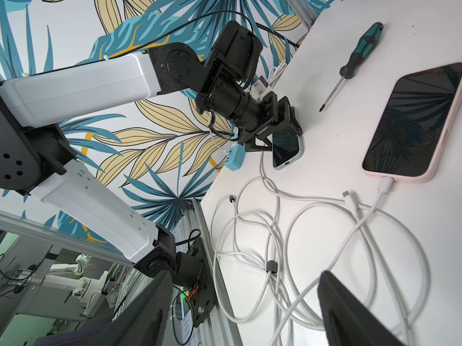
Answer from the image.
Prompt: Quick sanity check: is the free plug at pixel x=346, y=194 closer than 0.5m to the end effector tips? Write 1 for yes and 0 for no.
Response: 1

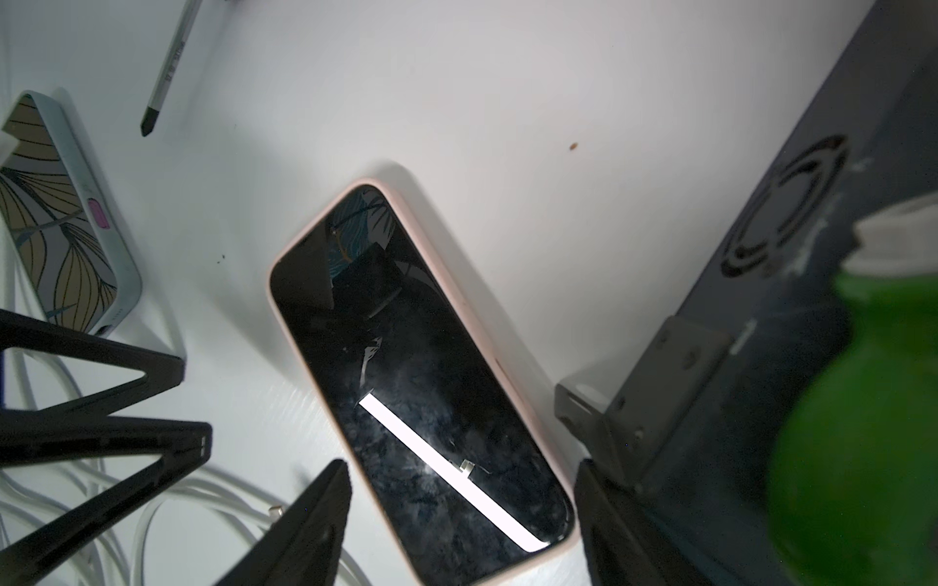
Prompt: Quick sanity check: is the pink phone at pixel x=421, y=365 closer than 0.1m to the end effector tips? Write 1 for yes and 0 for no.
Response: 1

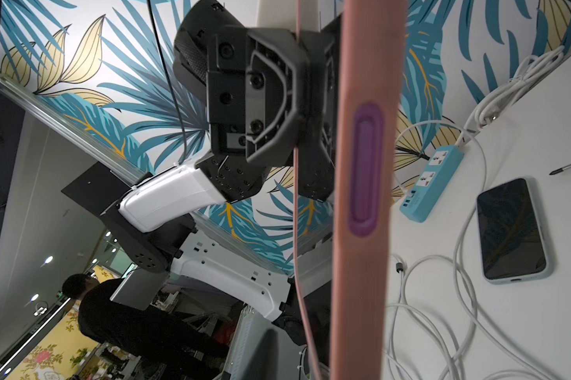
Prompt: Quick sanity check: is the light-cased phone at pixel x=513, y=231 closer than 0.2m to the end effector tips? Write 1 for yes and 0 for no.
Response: 0

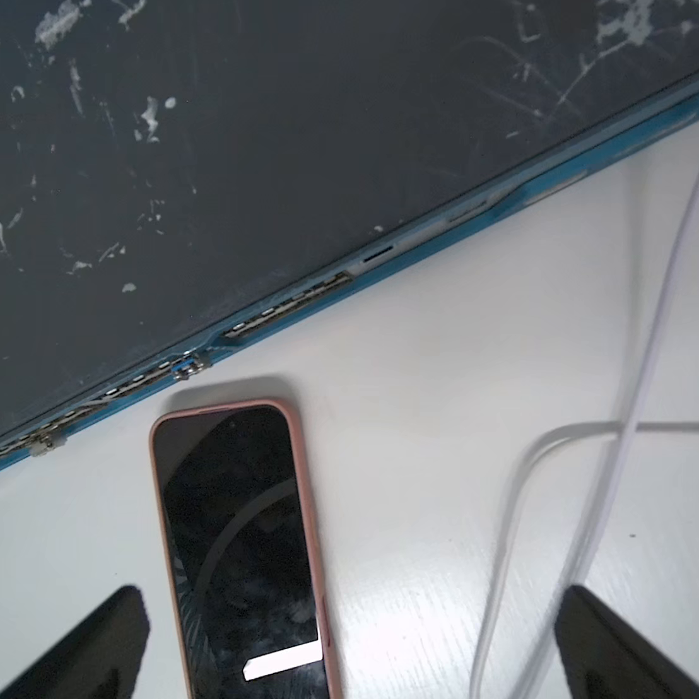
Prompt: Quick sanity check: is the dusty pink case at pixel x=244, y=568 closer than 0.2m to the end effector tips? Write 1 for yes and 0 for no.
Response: 1

